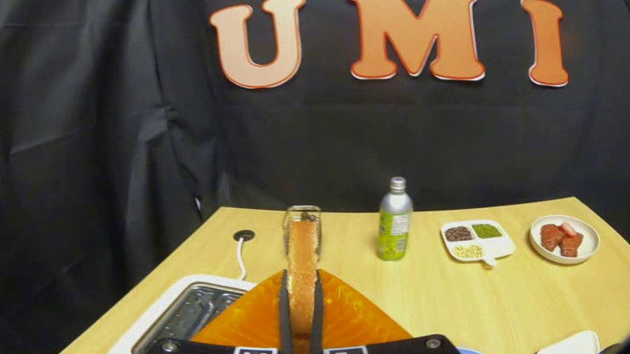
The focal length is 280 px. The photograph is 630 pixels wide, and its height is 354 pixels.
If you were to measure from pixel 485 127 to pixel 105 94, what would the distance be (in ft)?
3.604

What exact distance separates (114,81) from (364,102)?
757 millimetres

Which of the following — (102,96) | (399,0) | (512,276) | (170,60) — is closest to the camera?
(512,276)

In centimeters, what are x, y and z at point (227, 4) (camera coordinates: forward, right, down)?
(69.6, -27.0, -61.3)

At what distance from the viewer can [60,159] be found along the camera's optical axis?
1.678 ft

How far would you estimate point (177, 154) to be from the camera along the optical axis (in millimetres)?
911

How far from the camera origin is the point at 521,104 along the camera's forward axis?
1.979ft

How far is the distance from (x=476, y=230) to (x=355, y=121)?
1.503 ft

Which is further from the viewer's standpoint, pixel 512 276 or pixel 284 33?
pixel 284 33

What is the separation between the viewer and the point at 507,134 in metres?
0.649

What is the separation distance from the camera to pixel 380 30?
62.6 cm

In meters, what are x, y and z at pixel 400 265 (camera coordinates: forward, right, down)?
(0.533, 0.175, 0.208)

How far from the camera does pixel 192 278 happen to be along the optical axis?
29.0cm

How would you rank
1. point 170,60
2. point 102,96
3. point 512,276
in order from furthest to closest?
point 170,60, point 102,96, point 512,276

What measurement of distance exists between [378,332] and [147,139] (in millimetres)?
926

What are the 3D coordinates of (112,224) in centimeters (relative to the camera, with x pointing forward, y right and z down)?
(69.5, -61.4, 18.3)

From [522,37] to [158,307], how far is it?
0.976 meters

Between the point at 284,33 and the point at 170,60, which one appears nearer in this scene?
the point at 284,33

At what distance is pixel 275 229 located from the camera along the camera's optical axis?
0.695 metres

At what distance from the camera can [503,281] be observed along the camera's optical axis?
1.390 feet

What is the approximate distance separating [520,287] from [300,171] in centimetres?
70.3

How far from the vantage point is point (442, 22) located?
571 mm
